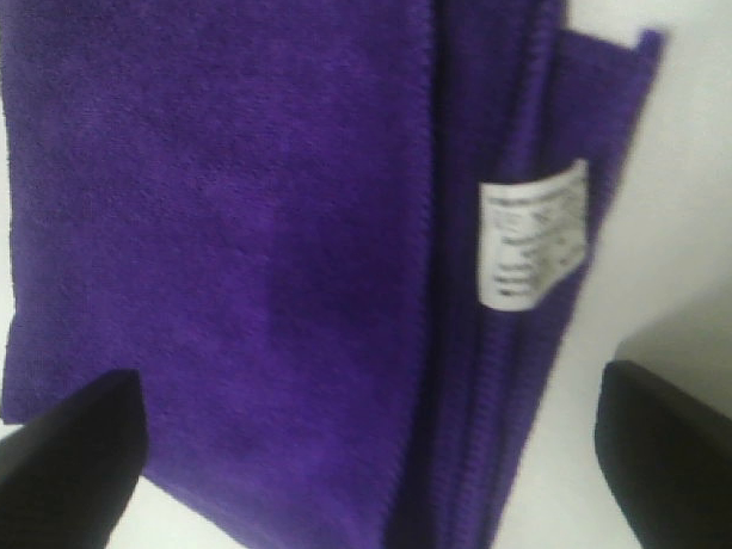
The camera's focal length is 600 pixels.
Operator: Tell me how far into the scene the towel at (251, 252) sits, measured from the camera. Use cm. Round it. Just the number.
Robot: 14
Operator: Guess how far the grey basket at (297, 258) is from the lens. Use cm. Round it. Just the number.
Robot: Not visible
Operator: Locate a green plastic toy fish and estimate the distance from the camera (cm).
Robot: Not in frame
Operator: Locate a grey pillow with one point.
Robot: No grey pillow visible
